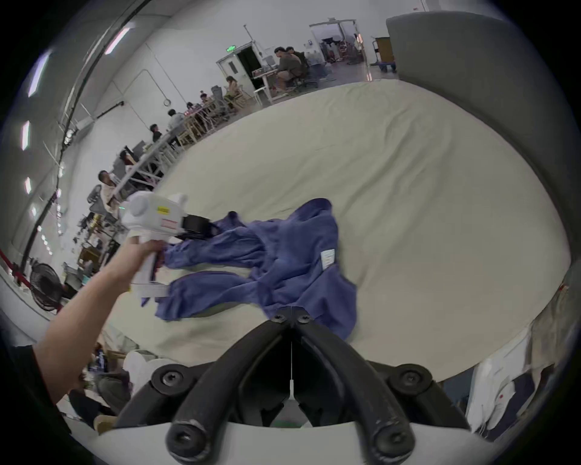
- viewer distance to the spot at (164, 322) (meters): 0.305
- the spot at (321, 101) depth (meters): 0.725
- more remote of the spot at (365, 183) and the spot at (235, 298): spot at (365, 183)
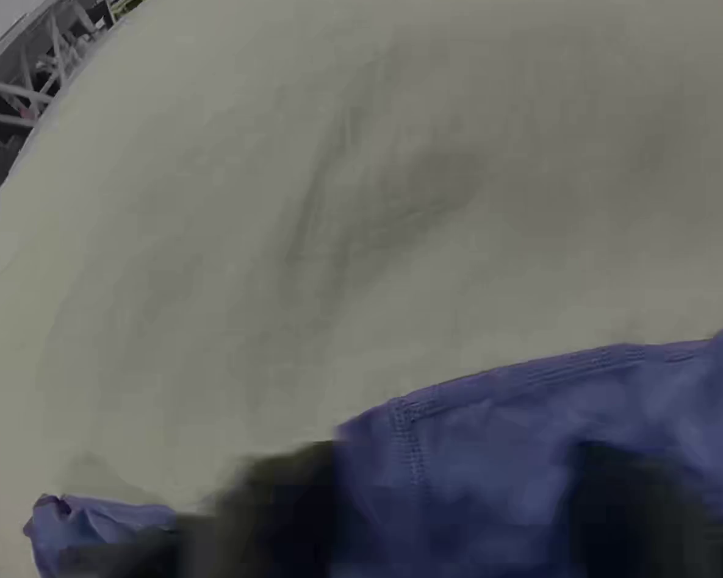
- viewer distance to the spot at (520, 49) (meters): 0.133
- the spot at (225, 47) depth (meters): 0.234
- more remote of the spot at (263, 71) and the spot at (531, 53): spot at (263, 71)
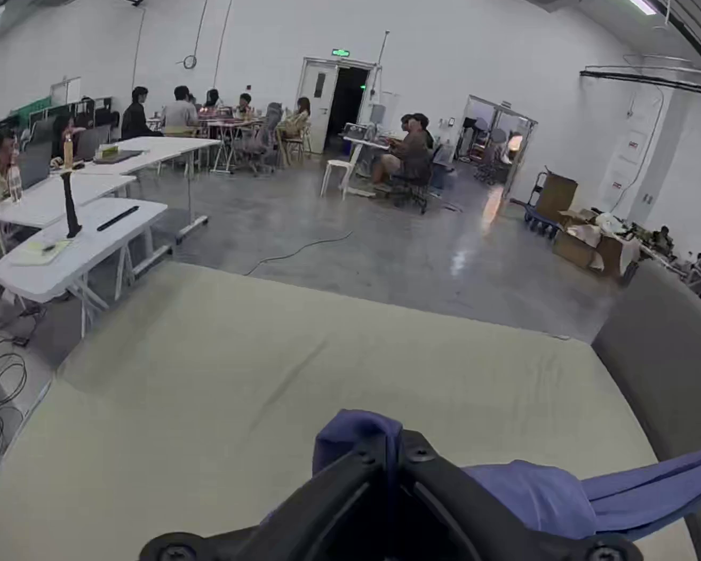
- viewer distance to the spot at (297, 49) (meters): 5.141
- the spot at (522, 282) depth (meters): 2.821
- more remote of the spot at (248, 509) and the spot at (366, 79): spot at (366, 79)
